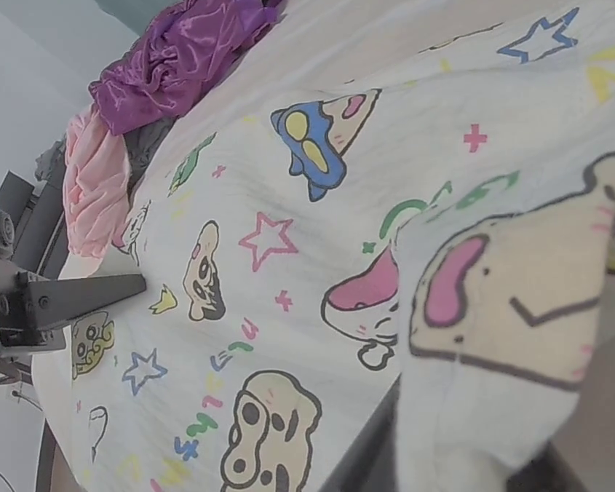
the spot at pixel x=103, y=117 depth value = 20.5 inches
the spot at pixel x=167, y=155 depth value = 19.1 inches
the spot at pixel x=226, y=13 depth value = 16.4 inches
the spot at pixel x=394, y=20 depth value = 8.3 inches
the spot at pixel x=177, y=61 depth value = 18.0 inches
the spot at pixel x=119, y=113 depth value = 20.6 inches
